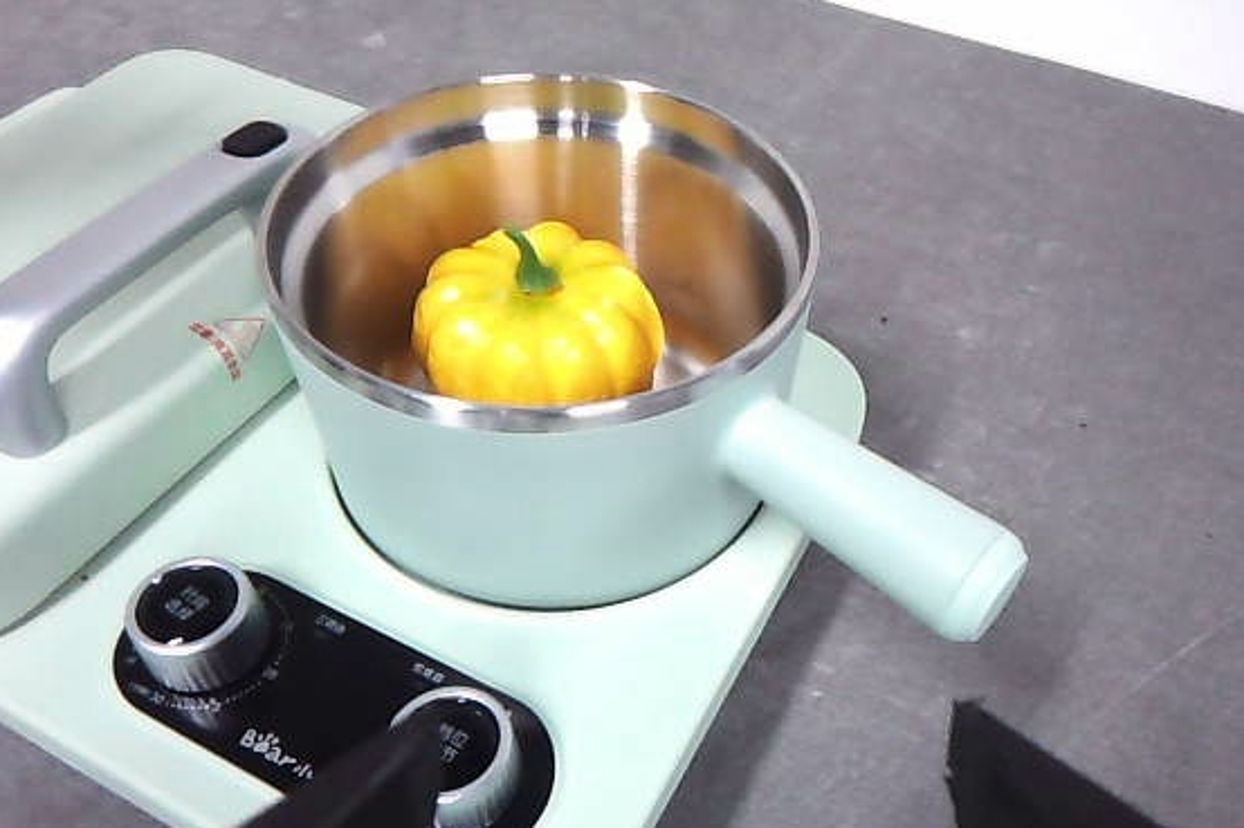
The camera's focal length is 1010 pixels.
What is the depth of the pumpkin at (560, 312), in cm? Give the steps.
True span ≈ 7.9 cm
Edge pixels: (411, 336), (653, 298)
Span in pixels = √((653 − 411)² + (336 − 298)²) = 245 px
Distance from the camera = focal length × true span / span in pixels = 1010 × 7.9 / 245 = 32.6 cm
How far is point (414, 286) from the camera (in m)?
0.34
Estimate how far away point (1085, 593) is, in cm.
39.0
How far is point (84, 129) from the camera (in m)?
0.40
